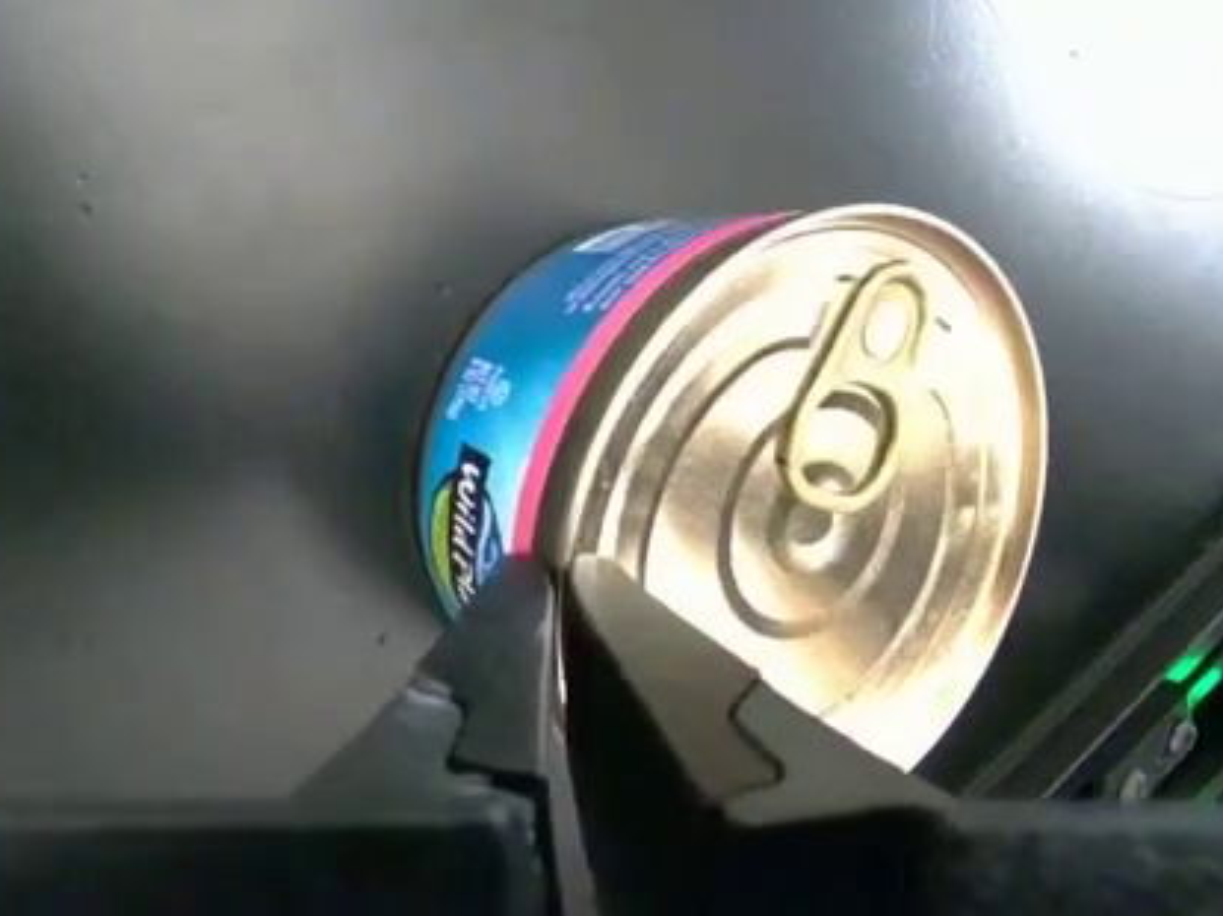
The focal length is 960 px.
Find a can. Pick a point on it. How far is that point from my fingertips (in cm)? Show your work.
Where the fingertips would meet: at (565, 593), depth ≈ 10.9 cm
Can: at (737, 403), depth ≈ 11.3 cm
Ahead = object depth - fingertip depth = 11.3 - 10.9 = 0.4 cm
Right of the fingertips ≈ 2.1 cm
Down from the fingertips ≈ -2.2 cm
Distance = sqrt(ahead^2 + right^2 + down^2) = sqrt(0.4^2 + 2.1^2 + (-2.2)^2) = 3.1 cm
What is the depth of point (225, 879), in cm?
3.5
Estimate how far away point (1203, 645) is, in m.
0.233
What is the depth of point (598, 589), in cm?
9.2
